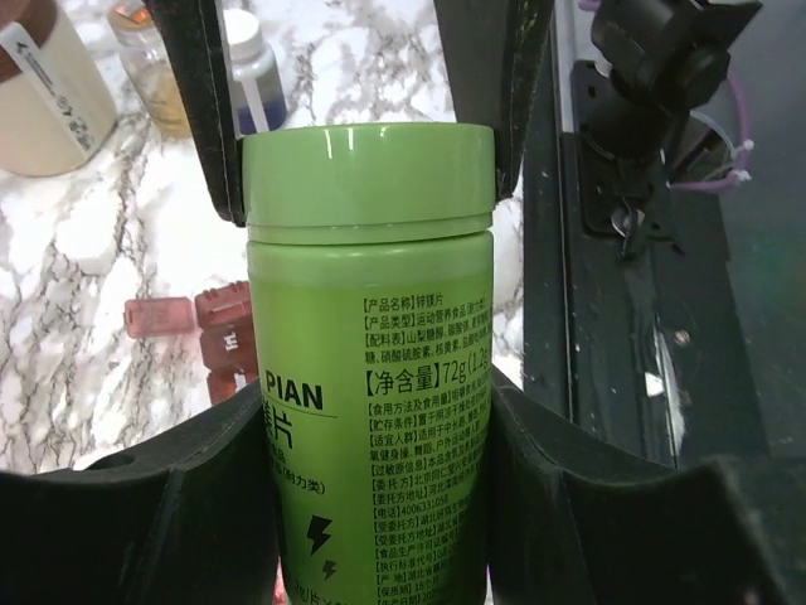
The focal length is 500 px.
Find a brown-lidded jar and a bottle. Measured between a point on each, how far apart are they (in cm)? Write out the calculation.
Brown-lidded jar: at (57, 106), depth ≈ 35.6 cm
Bottle: at (370, 214), depth ≈ 7.5 cm
Gap in the image plane ≈ 28.2 cm
Depth gap = 35.6 − 7.5 = 28.1 cm
Distance = √(gap in the image plane² + depth gap²) = √(28.2² + 28.1²) = 39.8 cm
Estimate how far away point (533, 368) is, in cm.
34.0
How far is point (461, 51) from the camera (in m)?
0.102
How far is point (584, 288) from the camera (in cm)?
36.8
